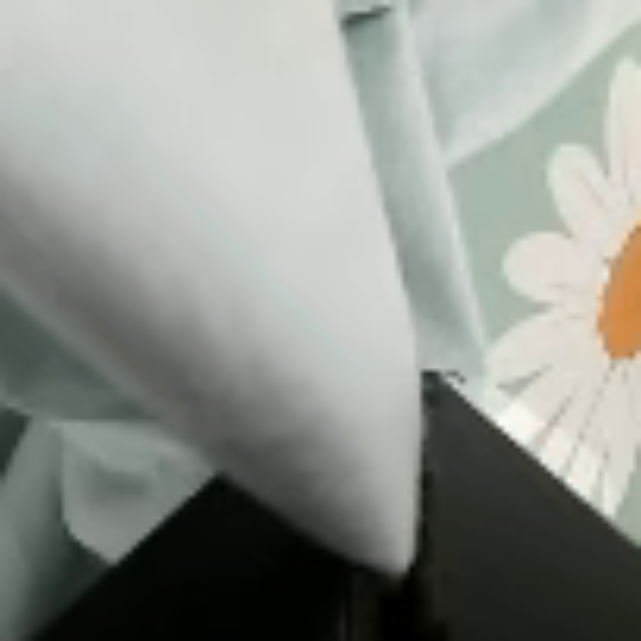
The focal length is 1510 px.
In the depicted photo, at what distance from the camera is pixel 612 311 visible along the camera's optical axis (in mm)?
325

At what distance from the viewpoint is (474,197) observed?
27.0 cm

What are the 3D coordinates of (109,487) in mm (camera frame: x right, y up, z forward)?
(-28, -22, 203)

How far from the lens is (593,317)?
1.049 feet

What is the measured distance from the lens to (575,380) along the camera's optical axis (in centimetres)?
32.4

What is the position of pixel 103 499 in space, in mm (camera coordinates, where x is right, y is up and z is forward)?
(-28, -23, 203)

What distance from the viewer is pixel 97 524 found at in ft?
0.667

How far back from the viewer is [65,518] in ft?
0.673

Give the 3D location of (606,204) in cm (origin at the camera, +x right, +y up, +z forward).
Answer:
(5.8, 2.4, 30.6)

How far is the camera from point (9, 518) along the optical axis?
0.208 m

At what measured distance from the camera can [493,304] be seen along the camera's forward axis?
0.288 metres

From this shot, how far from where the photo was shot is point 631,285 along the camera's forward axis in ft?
1.073

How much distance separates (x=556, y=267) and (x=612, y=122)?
0.102ft
